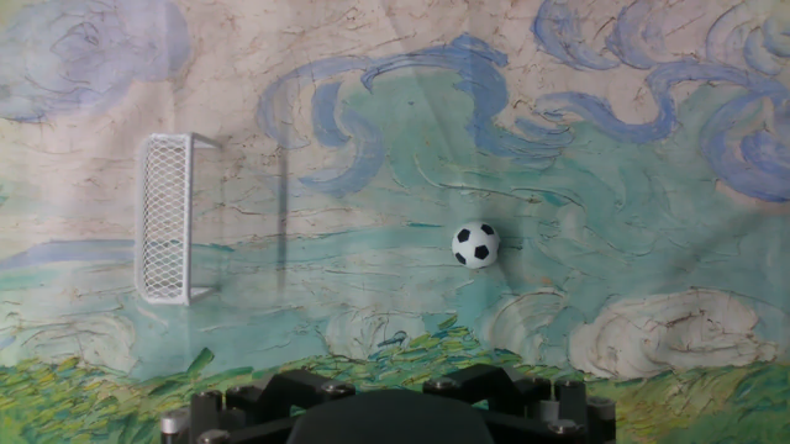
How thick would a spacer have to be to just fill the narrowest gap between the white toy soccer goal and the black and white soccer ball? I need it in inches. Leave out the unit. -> 6.9
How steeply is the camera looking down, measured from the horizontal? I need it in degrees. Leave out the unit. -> 89
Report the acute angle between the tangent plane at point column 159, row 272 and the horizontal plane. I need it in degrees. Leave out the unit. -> 1
